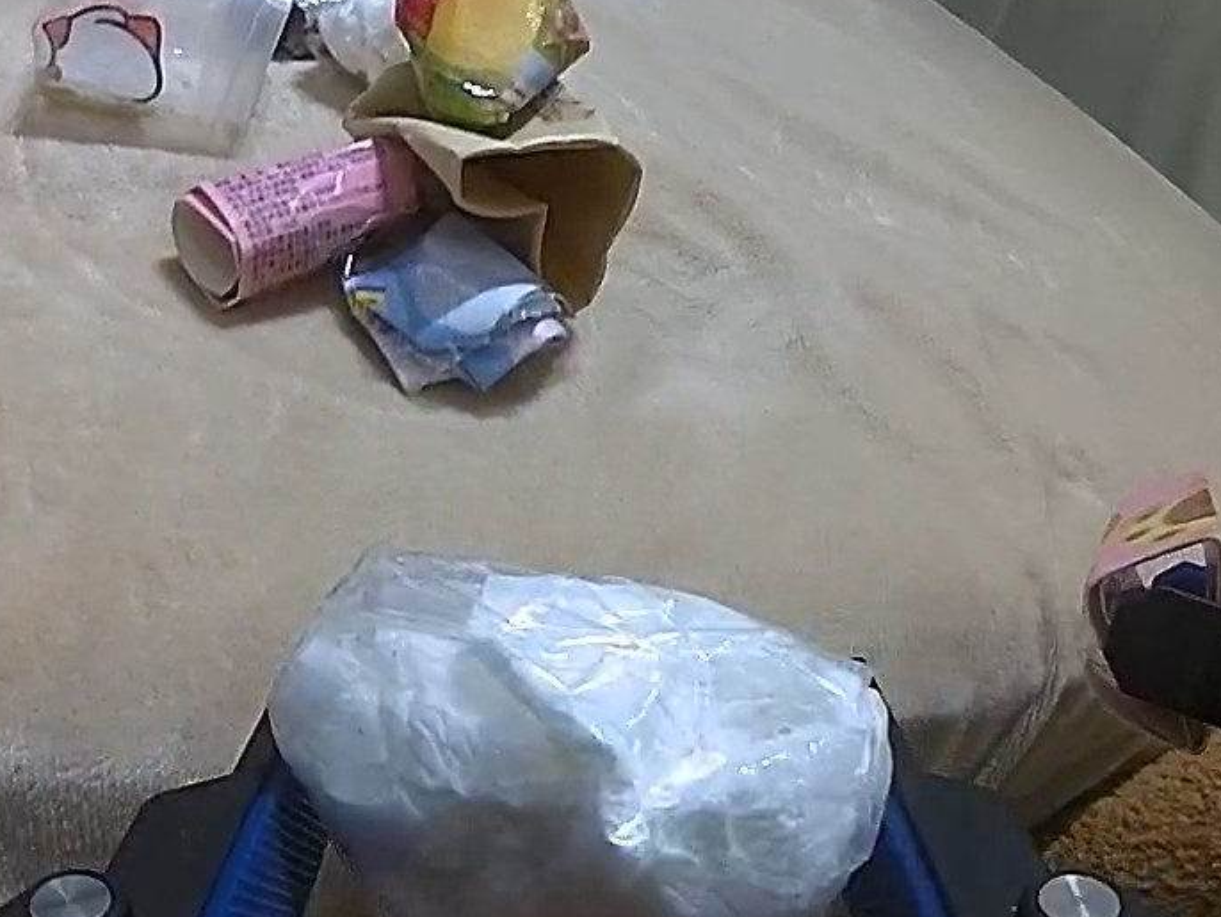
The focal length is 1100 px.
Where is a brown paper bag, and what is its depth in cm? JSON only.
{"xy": [543, 173], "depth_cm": 28.0}
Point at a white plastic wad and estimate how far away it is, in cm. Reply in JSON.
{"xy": [597, 823], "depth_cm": 8.2}
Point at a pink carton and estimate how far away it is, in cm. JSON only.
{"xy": [294, 218], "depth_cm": 27.1}
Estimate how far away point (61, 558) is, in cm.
20.2
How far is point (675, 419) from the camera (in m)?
0.317
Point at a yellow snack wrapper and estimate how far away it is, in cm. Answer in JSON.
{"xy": [490, 13], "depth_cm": 28.4}
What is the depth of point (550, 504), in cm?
27.3
